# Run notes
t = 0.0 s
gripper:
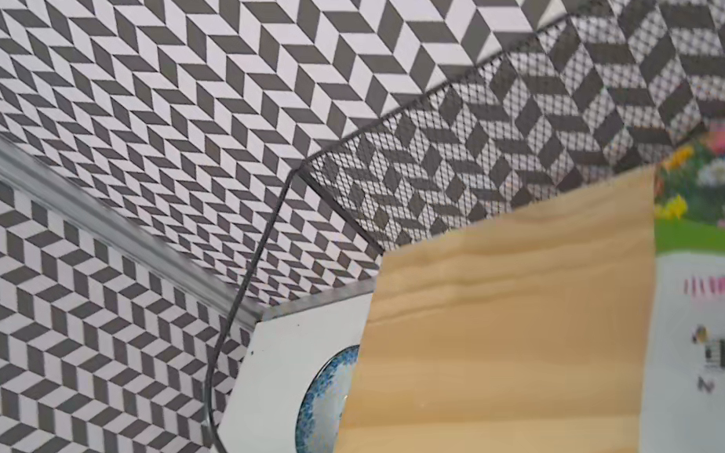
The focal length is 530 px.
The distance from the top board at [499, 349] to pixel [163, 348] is 663 mm.
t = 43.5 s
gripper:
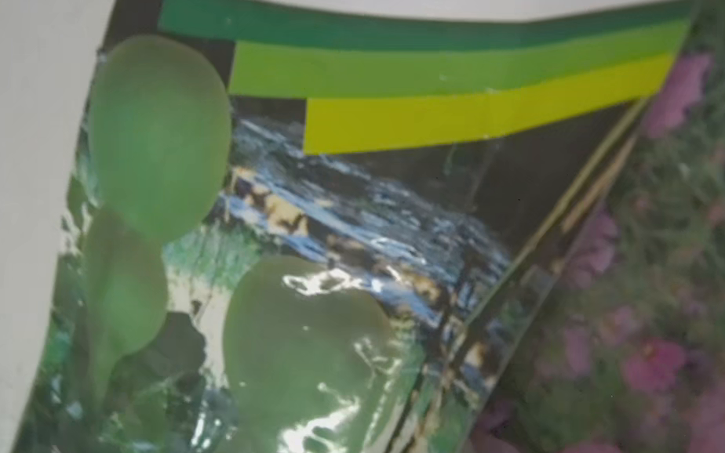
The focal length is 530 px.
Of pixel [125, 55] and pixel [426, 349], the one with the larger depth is pixel [125, 55].
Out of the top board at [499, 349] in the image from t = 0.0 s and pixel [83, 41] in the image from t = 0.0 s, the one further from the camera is pixel [83, 41] in the image from t = 0.0 s.
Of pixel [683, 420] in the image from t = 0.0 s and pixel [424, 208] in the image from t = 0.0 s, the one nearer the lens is pixel [683, 420] in the image from t = 0.0 s.
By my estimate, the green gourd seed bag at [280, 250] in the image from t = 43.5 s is 102 mm from the camera.
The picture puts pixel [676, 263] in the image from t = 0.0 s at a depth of 204 mm.
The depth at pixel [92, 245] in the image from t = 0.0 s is 732 mm.
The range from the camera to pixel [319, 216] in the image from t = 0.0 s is 590 mm.
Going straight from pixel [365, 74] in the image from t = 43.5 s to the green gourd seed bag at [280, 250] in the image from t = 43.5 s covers 35 mm.
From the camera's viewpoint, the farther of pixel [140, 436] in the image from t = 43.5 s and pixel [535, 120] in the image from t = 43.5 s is pixel [140, 436] in the image from t = 43.5 s.
